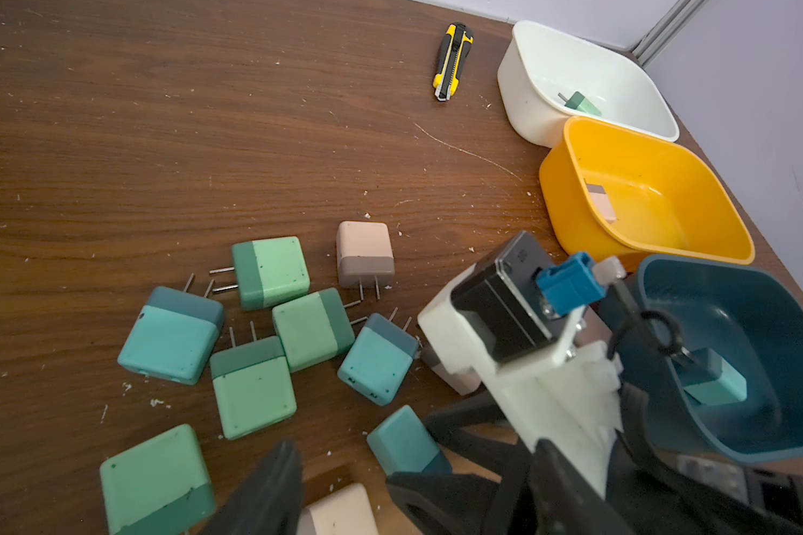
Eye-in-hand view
In the wrist-mounted camera's frame, is an up or a down shift needed to point at the pink plug at column 341, row 510? Format: JSON
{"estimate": "down"}
What's the distance from the claw tips to the teal-blue plug at column 404, row 439? [meters] Format: JSON
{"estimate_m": 0.134}
Tell me whether the jaws would still fall short of the pink plug at column 341, row 510 once pushed 0.08 metres along their axis. Format: JSON
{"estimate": false}
